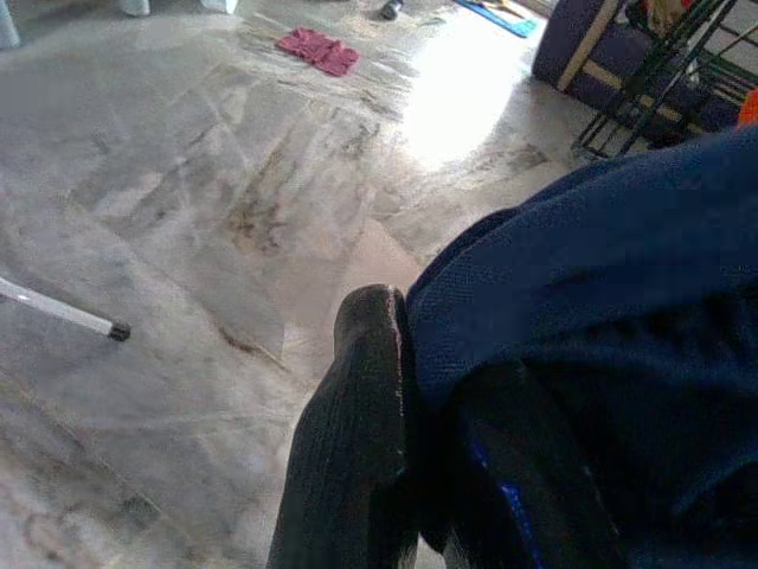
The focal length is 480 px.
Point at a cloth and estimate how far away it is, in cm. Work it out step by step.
Location: (327, 53)
Opposite edges: (288, 34), (352, 66)
Size in pixels = sqrt((352 - 288)**2 + (66 - 34)**2) = 72 px
Real size ~ 24.9 cm
Distance = focal length * real size / size in pixels = 480 * 24.9 / 72 = 166.0 cm
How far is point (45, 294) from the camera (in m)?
0.838
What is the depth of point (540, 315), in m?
0.068
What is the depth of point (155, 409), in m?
0.785
